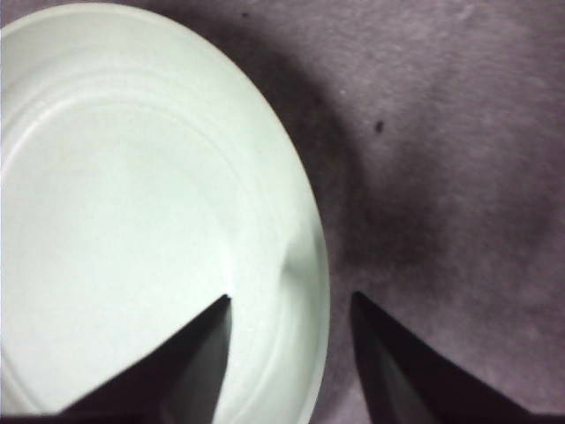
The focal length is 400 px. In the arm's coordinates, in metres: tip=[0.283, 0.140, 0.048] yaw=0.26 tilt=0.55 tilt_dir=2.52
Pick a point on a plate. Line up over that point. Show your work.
Plate: at (157, 198)
Where the gripper would land: (301, 301)
Offset right in the image ~ -0.064 m
Offset up in the image ~ 0.036 m
Image right, in the arm's axes = (cos(yaw), sin(yaw)) = (cos(0.26), sin(0.26)) = (0.966, 0.257)
Image up, in the arm's axes = (-sin(yaw), cos(yaw)) = (-0.257, 0.966)
Move = offset right * image right + offset up * image up = -0.064 * (0.966, 0.257) + 0.036 * (-0.257, 0.966) = (-0.071, 0.018) m
New position = tip + move = (0.283, 0.140) + (-0.071, 0.018) = (0.212, 0.158) m
Length of the move = sqrt((-0.071)**2 + 0.018**2) = 0.073 m
Already lined up (within 0.02 m)? 0.073 >= 0.02, so no
